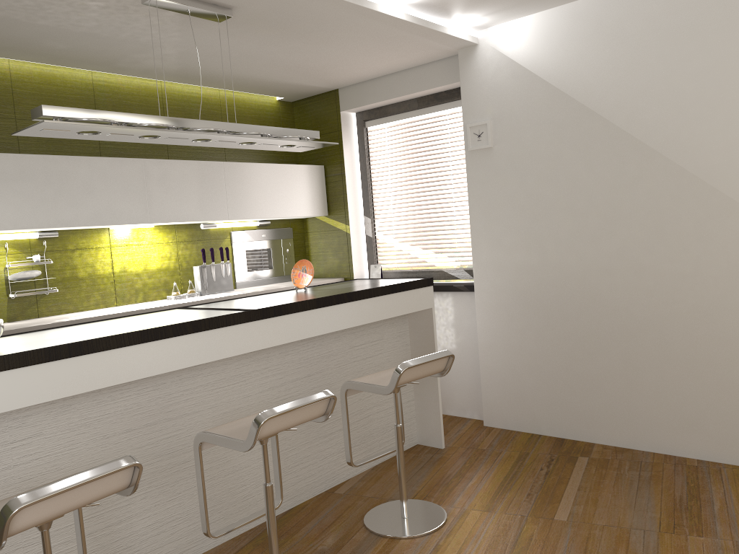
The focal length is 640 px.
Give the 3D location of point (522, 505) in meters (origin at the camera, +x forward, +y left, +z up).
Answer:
(3.29, -0.79, -1.17)

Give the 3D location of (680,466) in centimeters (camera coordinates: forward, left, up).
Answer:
(362, -176, -107)

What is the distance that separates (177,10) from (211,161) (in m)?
1.56

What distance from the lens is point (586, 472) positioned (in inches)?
143

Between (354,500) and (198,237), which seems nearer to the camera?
(354,500)

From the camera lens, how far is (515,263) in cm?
433

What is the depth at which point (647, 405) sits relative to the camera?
3.85 meters

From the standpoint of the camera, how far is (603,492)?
3.36 m

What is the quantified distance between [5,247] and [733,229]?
4207 millimetres

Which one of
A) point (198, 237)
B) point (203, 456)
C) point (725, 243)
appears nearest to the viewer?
point (203, 456)

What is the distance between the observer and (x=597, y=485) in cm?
345

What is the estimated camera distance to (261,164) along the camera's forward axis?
16.4 ft

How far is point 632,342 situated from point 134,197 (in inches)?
129

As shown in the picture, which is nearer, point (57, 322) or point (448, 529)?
point (448, 529)

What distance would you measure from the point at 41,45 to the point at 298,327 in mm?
2216

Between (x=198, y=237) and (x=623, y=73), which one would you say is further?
(x=198, y=237)

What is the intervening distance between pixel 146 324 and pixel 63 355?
49 centimetres

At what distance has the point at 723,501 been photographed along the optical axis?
3147 mm

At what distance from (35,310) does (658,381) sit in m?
3.84

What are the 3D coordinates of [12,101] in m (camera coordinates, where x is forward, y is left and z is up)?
(3.94, 2.20, 1.08)

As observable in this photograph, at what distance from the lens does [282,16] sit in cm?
349

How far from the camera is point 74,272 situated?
4212 mm

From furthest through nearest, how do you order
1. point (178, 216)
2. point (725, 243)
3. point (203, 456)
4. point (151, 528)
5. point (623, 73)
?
1. point (178, 216)
2. point (623, 73)
3. point (725, 243)
4. point (203, 456)
5. point (151, 528)
